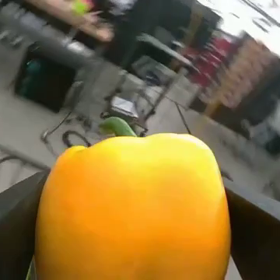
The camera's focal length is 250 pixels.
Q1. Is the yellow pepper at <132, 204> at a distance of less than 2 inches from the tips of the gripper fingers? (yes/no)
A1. yes

